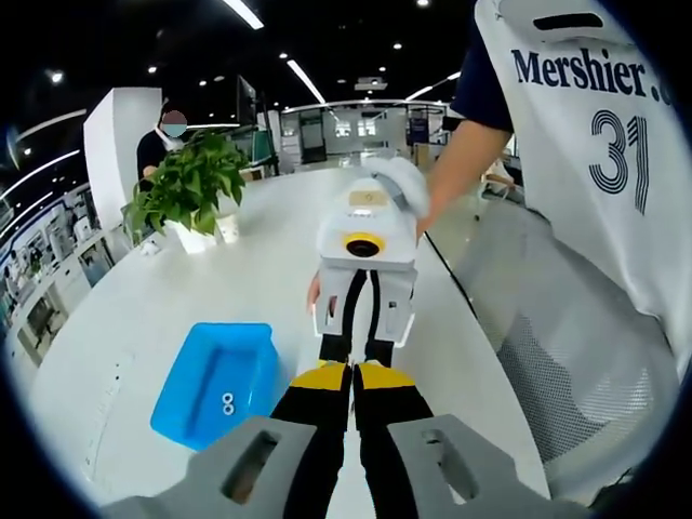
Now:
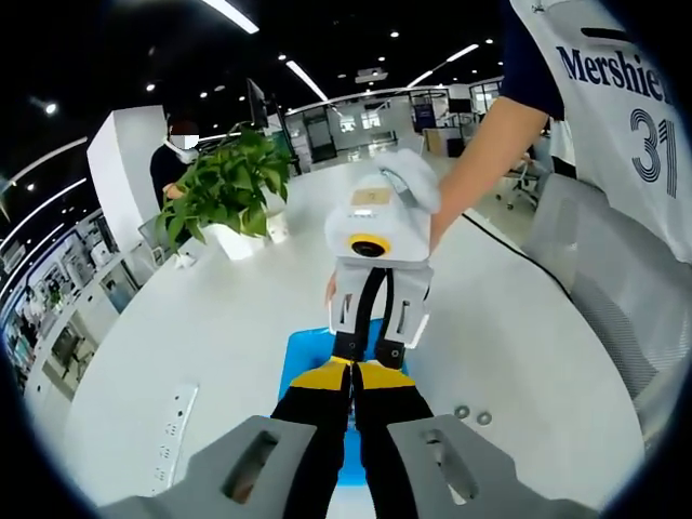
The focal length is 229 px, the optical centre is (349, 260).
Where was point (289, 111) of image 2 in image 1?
[285, 110]
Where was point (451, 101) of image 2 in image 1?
[446, 118]
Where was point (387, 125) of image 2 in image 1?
[381, 135]
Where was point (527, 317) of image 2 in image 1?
[425, 350]
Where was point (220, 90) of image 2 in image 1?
[219, 80]
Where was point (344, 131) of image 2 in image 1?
[338, 136]
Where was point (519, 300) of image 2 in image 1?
[424, 330]
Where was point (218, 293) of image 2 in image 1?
[168, 282]
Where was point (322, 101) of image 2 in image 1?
[320, 103]
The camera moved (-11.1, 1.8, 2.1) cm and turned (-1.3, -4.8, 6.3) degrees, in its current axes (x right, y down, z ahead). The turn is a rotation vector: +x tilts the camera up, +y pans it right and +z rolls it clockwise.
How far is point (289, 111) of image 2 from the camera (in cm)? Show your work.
Match in image 1: (285, 110)
Lens distortion: too large to triangulate
Estimated depth ≈ 460.8 cm
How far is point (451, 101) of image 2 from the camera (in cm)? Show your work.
Match in image 1: (446, 118)
Lens distortion: too large to triangulate
Estimated depth ≈ 368.9 cm
